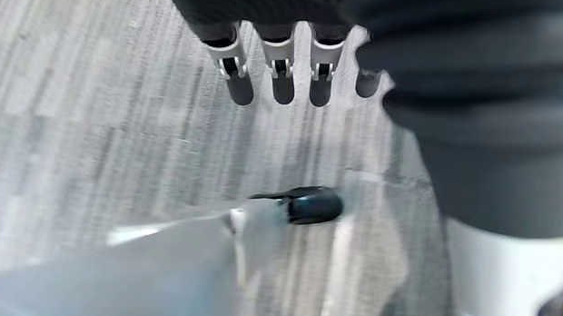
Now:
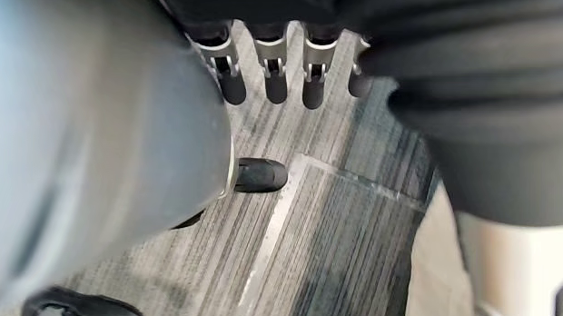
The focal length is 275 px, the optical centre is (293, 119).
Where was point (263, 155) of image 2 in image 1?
[314, 181]
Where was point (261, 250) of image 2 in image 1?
[333, 278]
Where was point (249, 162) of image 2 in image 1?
[302, 192]
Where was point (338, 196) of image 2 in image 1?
[398, 207]
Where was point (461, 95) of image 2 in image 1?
on the gripper
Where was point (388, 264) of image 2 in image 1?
hidden
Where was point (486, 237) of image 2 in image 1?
on the gripper
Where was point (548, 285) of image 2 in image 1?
on the gripper
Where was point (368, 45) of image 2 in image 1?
on the gripper
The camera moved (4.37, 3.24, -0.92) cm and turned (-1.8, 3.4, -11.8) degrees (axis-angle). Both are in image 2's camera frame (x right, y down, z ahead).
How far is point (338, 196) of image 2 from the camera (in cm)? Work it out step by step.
Match in image 1: (398, 207)
Lens distortion: small
With the camera's turn undone = (398, 207) rotated by (1.8, -3.4, 11.8) degrees = (360, 213)
Disparity in x = 360 − 338 = 22 px
Pixels from centre = 360 − 293 = 67 px
Depth = (focal length × move right − pixels from centre × move ahead) / disparity = (275 × 4.37 − 67 × (-0.92)) / 22 = (1201.75 − (-61.64)) / 22 = 1263.39 / 22 = 57.4 cm
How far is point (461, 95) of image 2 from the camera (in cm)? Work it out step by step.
Match in image 1: it moves with the camera, so can't triangulate
Depth ≈ 5.7 cm
